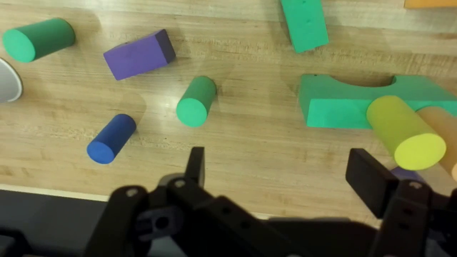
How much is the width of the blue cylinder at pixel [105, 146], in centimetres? Around 3.8 cm
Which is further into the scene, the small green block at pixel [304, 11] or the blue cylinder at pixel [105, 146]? The blue cylinder
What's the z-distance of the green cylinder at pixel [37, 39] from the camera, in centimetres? Around 29.8 cm
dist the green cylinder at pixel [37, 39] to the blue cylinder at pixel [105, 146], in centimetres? Around 14.8 cm
